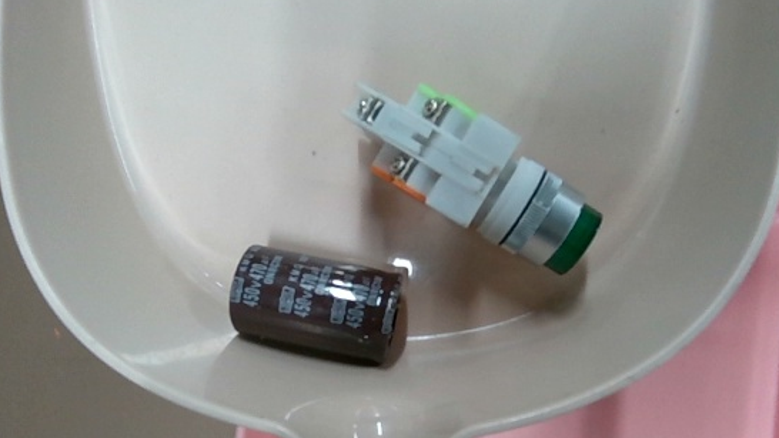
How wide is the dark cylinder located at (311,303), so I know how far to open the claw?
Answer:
30 mm
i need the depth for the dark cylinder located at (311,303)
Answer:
175 mm
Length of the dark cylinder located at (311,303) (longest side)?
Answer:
54 mm
